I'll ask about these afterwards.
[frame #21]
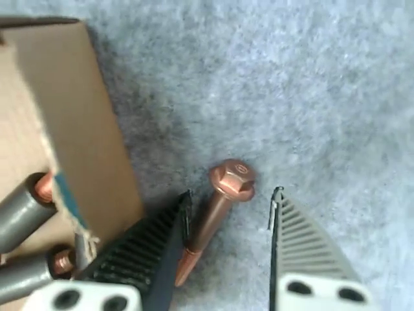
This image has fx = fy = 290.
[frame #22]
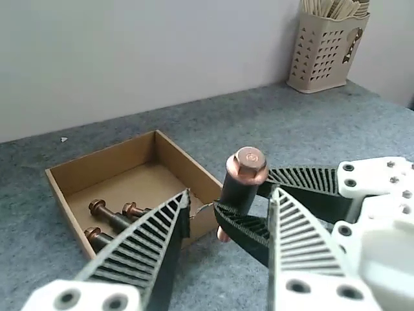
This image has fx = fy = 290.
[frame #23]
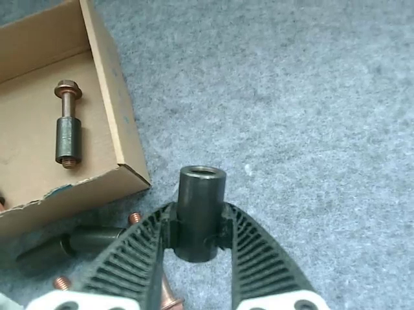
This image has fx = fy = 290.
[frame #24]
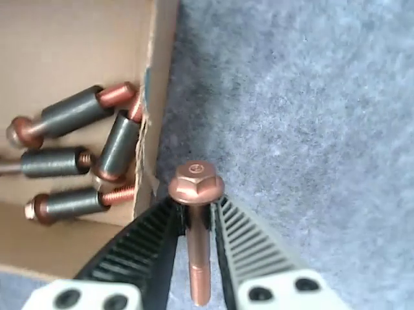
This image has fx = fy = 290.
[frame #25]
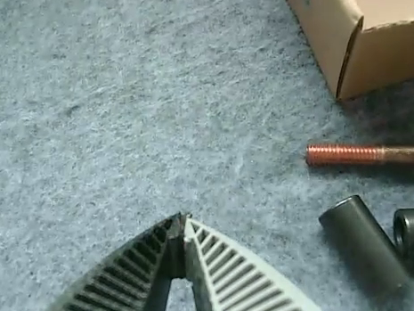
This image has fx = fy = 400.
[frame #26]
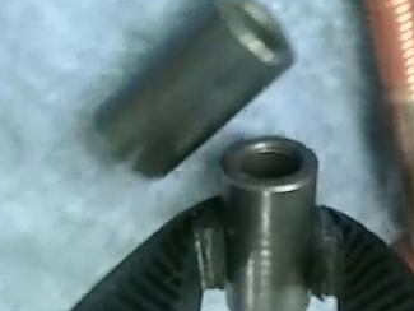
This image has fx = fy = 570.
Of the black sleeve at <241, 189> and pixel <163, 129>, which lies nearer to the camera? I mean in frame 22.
It's the black sleeve at <241, 189>.
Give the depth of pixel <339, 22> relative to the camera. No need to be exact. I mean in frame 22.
Maybe 54cm.
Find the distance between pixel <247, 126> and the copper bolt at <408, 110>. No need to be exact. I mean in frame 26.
Somewhere around 3cm.
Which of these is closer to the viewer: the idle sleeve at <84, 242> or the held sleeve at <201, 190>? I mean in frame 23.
The nearer one is the held sleeve.
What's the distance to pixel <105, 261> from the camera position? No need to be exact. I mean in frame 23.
I'd say 9cm.
